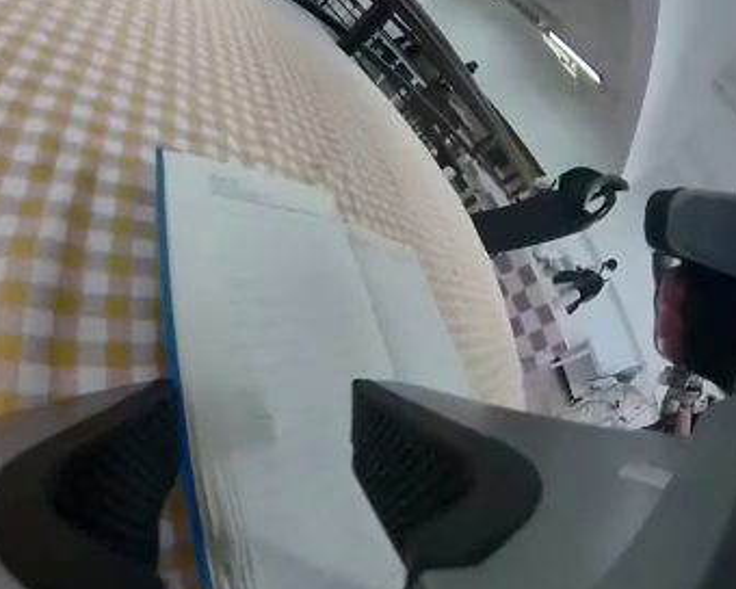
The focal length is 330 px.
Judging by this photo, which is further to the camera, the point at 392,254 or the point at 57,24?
the point at 392,254

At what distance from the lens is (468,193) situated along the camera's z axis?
1.502 m

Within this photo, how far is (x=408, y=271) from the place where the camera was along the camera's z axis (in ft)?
1.156

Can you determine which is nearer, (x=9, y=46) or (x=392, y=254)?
(x=9, y=46)

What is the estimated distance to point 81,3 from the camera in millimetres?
132

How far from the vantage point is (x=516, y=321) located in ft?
5.067

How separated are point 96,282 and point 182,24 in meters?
0.310

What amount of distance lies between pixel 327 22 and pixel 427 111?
2.638 ft

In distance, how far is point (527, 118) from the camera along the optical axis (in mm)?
5611

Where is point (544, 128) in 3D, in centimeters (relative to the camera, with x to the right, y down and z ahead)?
(341.8, -282.5, 554.1)

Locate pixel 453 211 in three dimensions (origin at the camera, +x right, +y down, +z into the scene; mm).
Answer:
(165, -152, 622)

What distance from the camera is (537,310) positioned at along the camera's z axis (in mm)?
1496

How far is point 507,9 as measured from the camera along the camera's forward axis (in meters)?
4.950

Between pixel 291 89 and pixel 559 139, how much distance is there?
676.7 cm

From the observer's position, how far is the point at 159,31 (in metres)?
0.197

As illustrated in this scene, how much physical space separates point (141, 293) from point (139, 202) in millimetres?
54

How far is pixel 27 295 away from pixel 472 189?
160.4cm

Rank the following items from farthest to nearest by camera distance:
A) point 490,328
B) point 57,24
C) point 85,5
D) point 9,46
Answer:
1. point 490,328
2. point 85,5
3. point 57,24
4. point 9,46

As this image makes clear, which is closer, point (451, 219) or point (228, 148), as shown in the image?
point (228, 148)

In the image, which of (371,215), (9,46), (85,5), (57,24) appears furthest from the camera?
(371,215)

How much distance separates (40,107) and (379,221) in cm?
32.6

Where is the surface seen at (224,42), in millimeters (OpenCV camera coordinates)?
(-148, -286, 273)

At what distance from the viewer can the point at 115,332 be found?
4.44 inches
